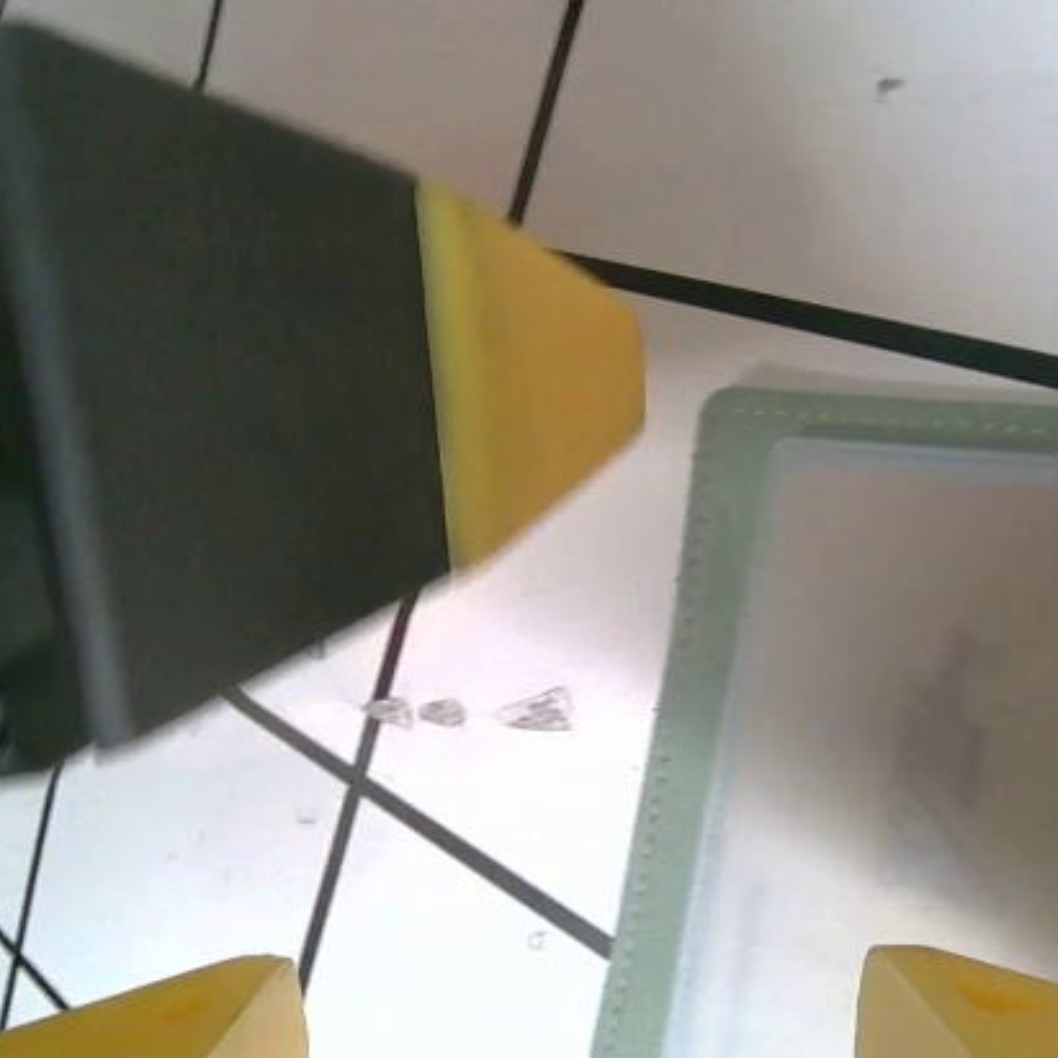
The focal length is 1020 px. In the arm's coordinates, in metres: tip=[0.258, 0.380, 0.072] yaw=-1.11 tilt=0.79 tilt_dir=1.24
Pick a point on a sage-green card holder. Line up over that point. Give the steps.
Sage-green card holder: pixel (946, 773)
Where the gripper would land: (814, 901)
Offset right in the picture ≈ 0.019 m
Offset up in the picture ≈ 0.017 m
Picture right, in the arm's axes = (cos(yaw), sin(yaw)) = (cos(-1.11), sin(-1.11)) = (0.445, -0.896)
Picture up, in the arm's axes = (-sin(yaw), cos(yaw)) = (0.896, 0.445)
Move = offset right × picture right + offset up × picture up = 0.019 × (0.445, -0.896) + 0.017 × (0.896, 0.445) = (0.024, -0.009) m
Target = tip + move = (0.258, 0.380) + (0.024, -0.009) = (0.282, 0.371) m
Distance to move = √(0.024² + (-0.009)²) = 0.026 m
Lined up already (within 0.02 m)? 0.026 ≥ 0.02, so no
